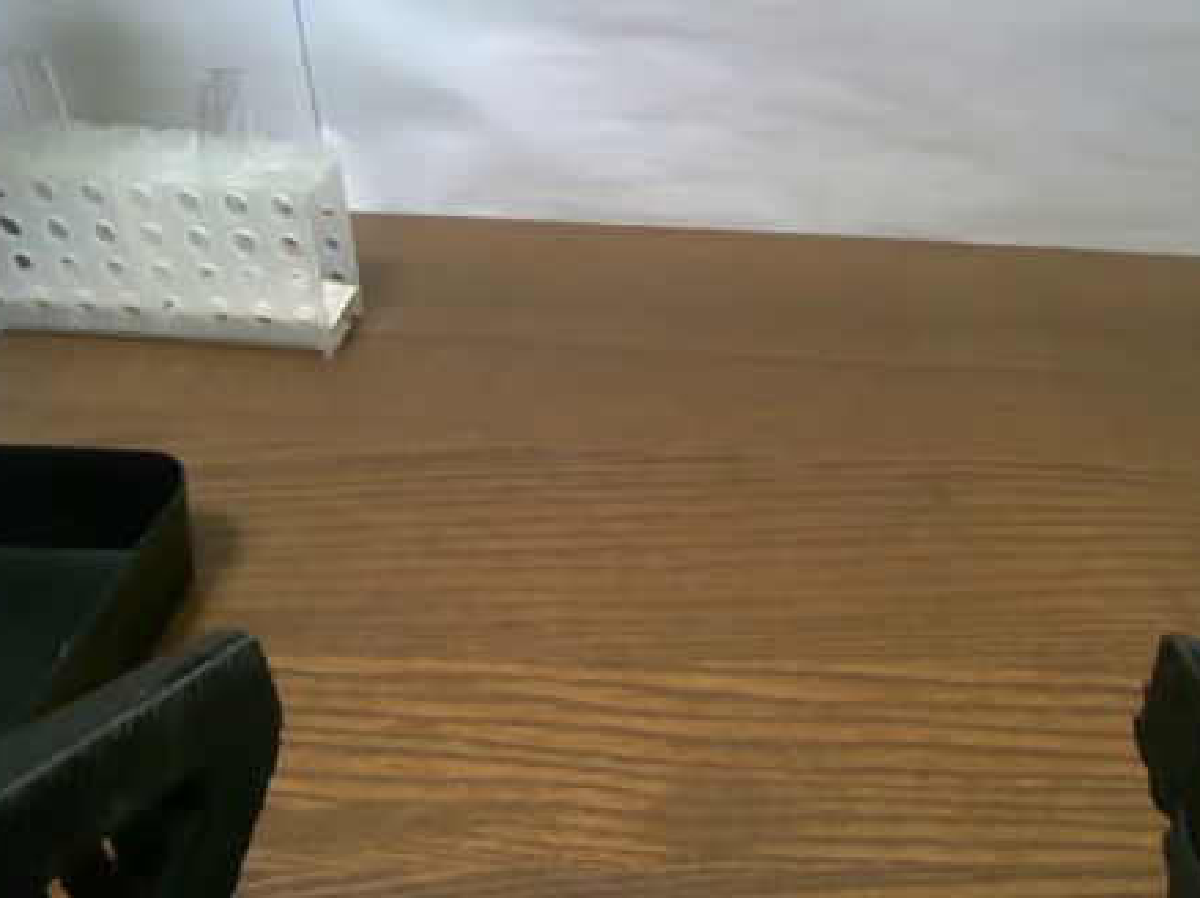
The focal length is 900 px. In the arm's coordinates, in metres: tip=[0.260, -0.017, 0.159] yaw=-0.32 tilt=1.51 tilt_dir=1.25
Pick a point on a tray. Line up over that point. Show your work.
Tray: pixel (12, 546)
Spot straight below the gripper: below the image
Offset right in the image ~ -0.254 m
Offset up in the image ~ 0.184 m
Image right, in the arm's axes = (cos(yaw), sin(yaw)) = (cos(-0.32), sin(-0.32)) = (0.949, -0.315)
Image up, in the arm's axes = (-sin(yaw), cos(yaw)) = (0.315, 0.949)
Move = offset right * image right + offset up * image up = -0.254 * (0.949, -0.315) + 0.184 * (0.315, 0.949) = (-0.183, 0.255) m
Goal = tip + move = (0.260, -0.017) + (-0.183, 0.255) = (0.077, 0.238) m
Distance to move = sqrt((-0.183)**2 + 0.255**2) = 0.314 m
Already lined up (within 0.02 m)? 0.314 >= 0.02, so no
